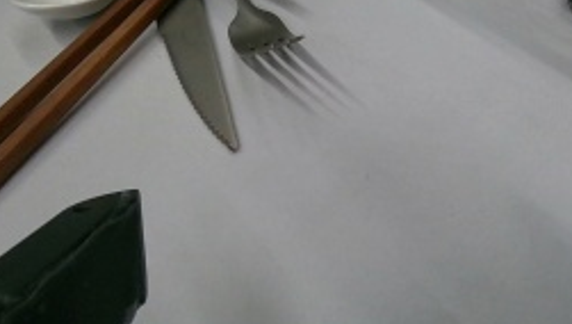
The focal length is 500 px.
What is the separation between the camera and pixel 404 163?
15.9 cm

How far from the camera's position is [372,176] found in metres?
0.158

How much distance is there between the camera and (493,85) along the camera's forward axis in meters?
0.174

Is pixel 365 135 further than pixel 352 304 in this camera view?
Yes

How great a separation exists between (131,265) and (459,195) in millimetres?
105

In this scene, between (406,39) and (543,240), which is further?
(406,39)

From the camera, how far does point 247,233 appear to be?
0.151 meters

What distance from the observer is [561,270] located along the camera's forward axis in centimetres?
13.1

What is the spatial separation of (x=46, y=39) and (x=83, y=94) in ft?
0.163

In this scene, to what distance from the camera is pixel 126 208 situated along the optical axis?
0.079 meters

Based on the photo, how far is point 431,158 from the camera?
0.522ft

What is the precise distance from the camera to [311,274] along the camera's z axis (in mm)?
141

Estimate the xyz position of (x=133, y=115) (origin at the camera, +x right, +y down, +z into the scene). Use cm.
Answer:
(-5.6, -1.7, 18.9)

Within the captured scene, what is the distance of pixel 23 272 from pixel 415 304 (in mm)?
99

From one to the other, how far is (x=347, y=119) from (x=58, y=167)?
0.102m

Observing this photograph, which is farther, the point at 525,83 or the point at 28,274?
the point at 525,83

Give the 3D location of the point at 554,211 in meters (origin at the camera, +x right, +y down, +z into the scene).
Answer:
(0.080, 0.015, 0.141)

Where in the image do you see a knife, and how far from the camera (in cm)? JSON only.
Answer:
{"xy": [199, 69], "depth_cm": 19.5}

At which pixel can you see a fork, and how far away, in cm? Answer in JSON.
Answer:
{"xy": [258, 28], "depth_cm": 20.5}
